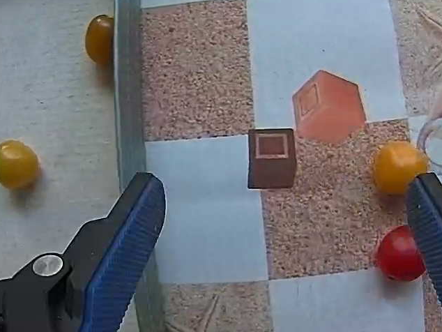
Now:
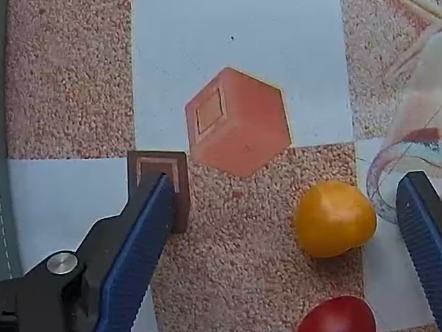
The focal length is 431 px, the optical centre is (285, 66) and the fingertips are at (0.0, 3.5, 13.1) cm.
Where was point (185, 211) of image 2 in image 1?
[293, 171]
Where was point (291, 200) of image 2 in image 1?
[367, 159]
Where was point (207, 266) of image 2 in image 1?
[308, 210]
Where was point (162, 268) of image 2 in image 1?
[273, 215]
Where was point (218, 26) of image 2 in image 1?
[312, 42]
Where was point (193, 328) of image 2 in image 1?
[296, 262]
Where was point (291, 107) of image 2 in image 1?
[364, 96]
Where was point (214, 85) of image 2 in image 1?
[312, 82]
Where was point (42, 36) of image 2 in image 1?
[173, 48]
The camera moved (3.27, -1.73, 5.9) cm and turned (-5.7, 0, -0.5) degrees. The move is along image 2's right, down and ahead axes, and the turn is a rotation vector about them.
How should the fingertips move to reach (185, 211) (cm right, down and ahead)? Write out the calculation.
Same point in image 1: (293, 171)
Lens distortion: noticeable, but triangulation still works here
Corrected for the turn = (293, 171) rotated by (5.7, 0, 0.5) degrees = (292, 127)
Parallax in x = 292 - 185 = 107 px
Pixels from centre = 292 - 285 = 7 px
Depth = (focal length × move right - pixels from centre × move ahead) / parallax = (431 × 3.27 - 7 × 5.9) / 107 = (1409.37 - 41.3) / 107 = 1368.07 / 107 = 12.8 cm
Right of the camera ≈ -3.1 cm
Down from the camera ≈ 4.6 cm
Offset = (right, down, depth) - fingertips = (-3.1, 4.6, 12.8) - (0.0, 3.5, 13.1) = (-3.1, 1.1, -0.3) cm
Would closing now pinch that exact spot? maybe
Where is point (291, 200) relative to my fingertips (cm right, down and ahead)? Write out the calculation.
Same point in image 1: (367, 159)
Lens distortion: small
Corrected for the turn = (367, 159) rotated by (5.7, 0, 0.5) degrees = (365, 116)
Parallax in y = 116 - 200 = -84 px
Pixels from centre = 116 - 66 = 50 px
Depth = (focal length × move down - pixels from centre × move ahead) / parallax = (431 × (-1.73) - 50 × 5.9) / (-84) = (-745.63 - 295) / (-84) = -1040.63 / (-84) = 12.4 cm
Right of the camera = (x - centre x) × depth / focal length = (291 - 285) × 12.4 / 431 = 0.2 cm
Down from the camera = (y - centre y) × depth / focal length = (200 - 66) × 12.4 / 431 = 3.9 cm
Offset = (right, down, depth) - fingertips = (0.2, 3.9, 12.4) - (0.0, 3.5, 13.1) = (0.2, 0.4, -0.7) cm
Would closing now pinch that exact spot? yes
